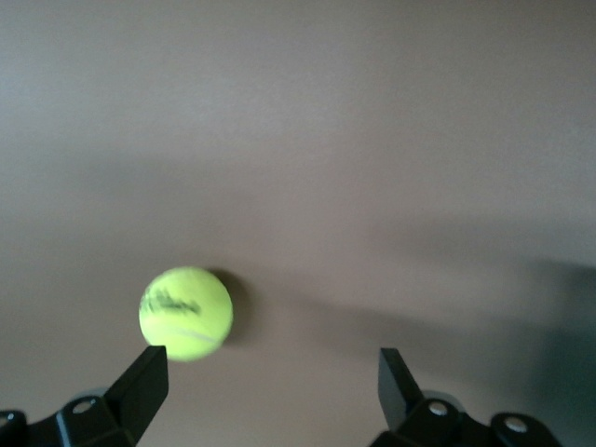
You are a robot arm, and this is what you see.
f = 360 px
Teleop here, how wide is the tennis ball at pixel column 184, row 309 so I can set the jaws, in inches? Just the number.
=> 2.5
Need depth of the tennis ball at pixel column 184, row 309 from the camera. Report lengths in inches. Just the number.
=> 9.5
